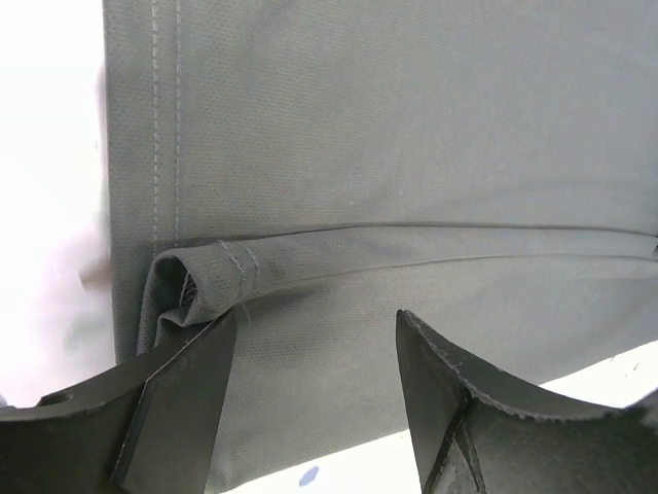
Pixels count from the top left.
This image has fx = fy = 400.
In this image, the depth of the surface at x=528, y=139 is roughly 0.207 m.
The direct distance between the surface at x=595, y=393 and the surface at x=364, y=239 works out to 0.334 m.
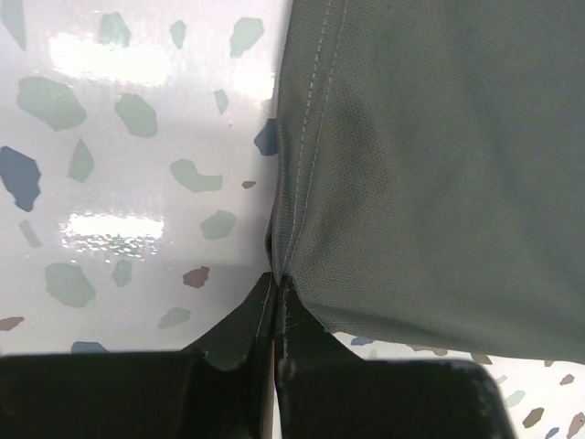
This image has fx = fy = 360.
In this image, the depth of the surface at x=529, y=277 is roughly 0.178 m.
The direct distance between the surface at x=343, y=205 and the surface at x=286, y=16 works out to 0.073 m.
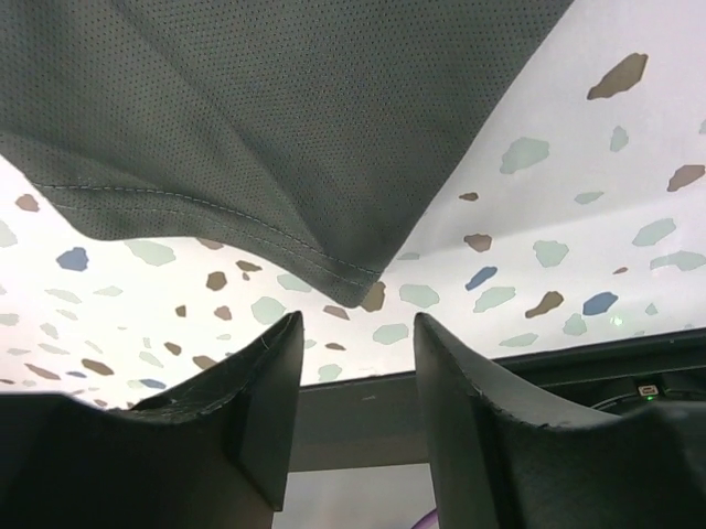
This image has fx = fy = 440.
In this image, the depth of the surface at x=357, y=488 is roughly 0.360 m.
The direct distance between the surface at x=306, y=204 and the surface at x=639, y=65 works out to 0.105 m.
